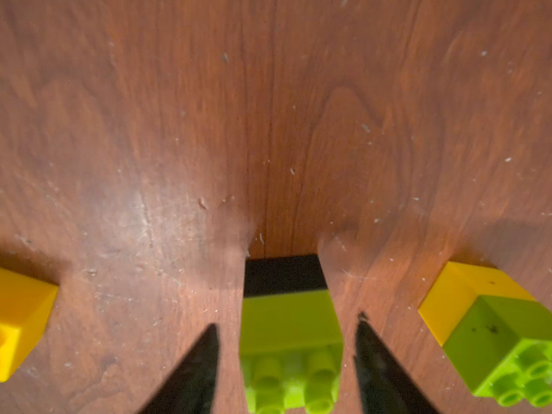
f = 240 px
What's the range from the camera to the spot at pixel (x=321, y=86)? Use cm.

Approx. 7.5 centimeters

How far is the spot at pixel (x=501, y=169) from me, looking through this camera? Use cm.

Approx. 9.0 centimeters

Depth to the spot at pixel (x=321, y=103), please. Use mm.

Approx. 77 millimeters

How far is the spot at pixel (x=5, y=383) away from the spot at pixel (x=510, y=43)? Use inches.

Approx. 9.8 inches

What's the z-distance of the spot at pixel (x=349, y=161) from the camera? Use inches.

Approx. 3.4 inches

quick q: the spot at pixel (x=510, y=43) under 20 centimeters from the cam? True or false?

True

